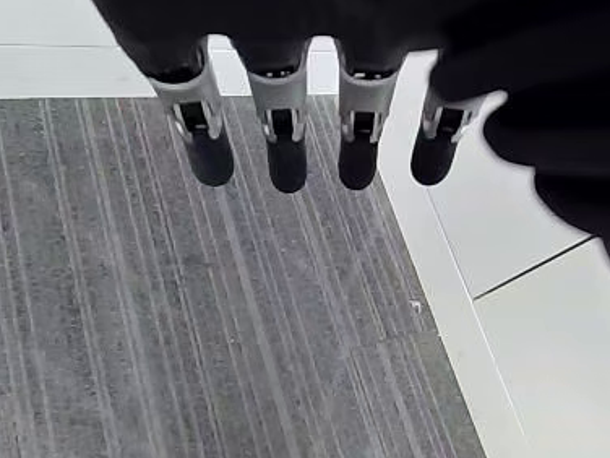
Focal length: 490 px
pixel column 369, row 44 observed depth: 8.5 cm
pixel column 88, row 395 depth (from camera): 56.0 cm
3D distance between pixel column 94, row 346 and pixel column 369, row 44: 57.9 cm
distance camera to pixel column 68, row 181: 64.5 cm
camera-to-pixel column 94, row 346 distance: 58.0 cm
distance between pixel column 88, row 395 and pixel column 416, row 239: 47.8 cm
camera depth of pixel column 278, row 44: 9.3 cm
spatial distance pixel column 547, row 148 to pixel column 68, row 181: 66.2 cm
